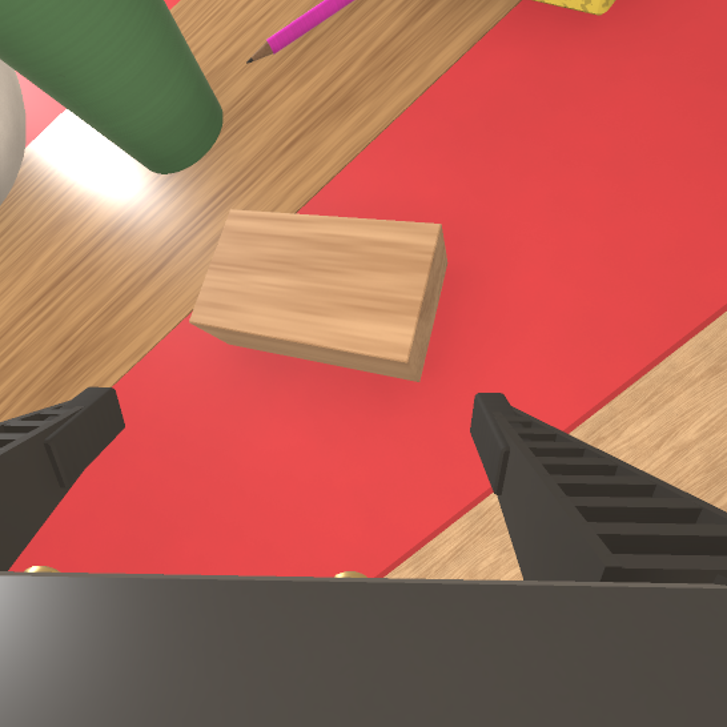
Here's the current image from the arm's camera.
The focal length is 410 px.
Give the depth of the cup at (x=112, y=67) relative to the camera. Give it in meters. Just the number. 0.174
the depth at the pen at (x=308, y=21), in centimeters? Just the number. 23.1
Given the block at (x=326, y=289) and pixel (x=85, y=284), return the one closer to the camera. block at (x=326, y=289)
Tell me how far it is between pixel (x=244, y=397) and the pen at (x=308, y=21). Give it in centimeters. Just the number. 21.5
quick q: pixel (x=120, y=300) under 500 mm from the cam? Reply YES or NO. YES
